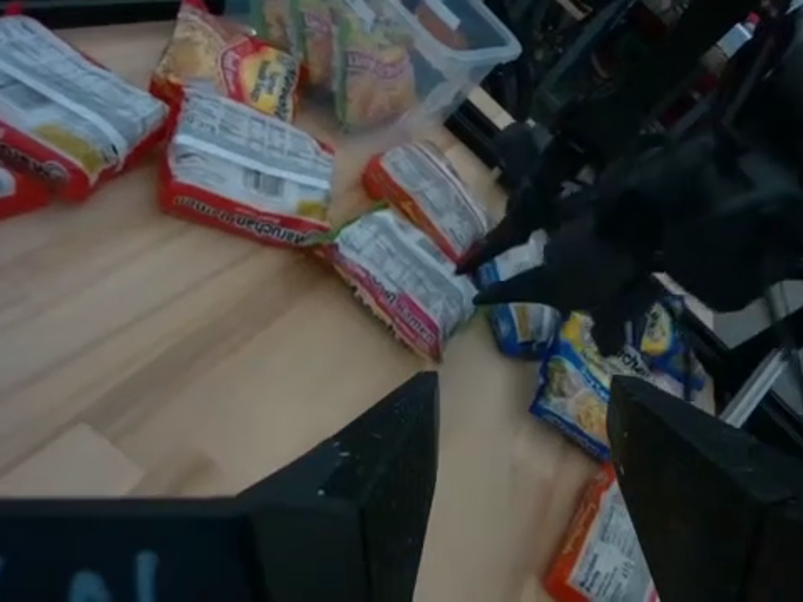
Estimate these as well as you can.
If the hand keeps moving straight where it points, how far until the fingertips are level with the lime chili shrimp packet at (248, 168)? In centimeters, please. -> 31.1 cm
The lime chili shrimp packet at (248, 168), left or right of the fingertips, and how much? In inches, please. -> left: 7.2 in
